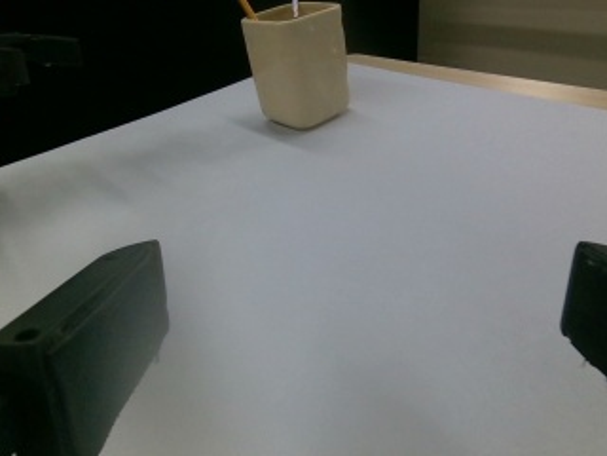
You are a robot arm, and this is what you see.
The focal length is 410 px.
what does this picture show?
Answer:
a white tabletop seen between two dark gripper fingers, with a beige cup holding some thin items at the far edge.
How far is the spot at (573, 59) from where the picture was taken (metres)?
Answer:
1.260 m
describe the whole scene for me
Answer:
a mostly bare white table fills the view, with a cream cup standing near its far edge and a couple of thin things sticking out of it. dark gripper fingers come in from the left and right sides. behind the table it's mostly black on the left, with a tan-brown surface at the top right.
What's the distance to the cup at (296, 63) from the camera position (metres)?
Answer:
0.396 m
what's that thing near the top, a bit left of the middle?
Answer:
it's a cream-coloured cup with a couple of thin sticks poking out of it.
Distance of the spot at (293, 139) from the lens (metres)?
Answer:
0.430 m
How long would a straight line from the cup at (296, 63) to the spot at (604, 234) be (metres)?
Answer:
0.294 m
